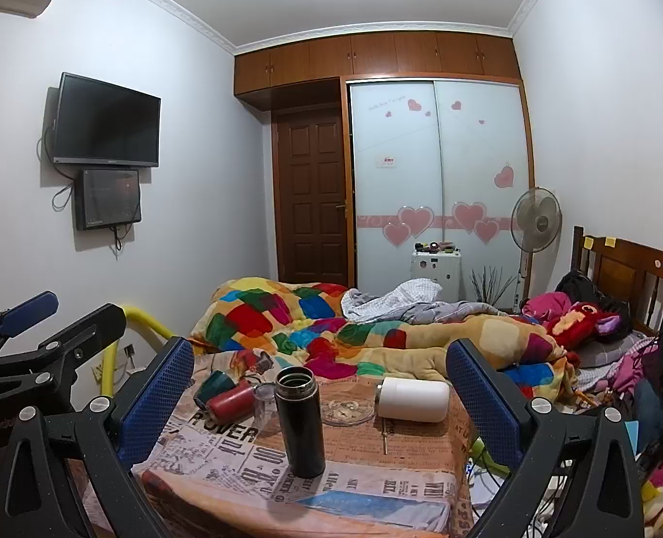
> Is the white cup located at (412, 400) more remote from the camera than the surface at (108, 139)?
No.
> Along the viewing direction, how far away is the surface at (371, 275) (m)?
2.49 m, roughly.
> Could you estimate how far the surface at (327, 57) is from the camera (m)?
The depth is 2.10 m.
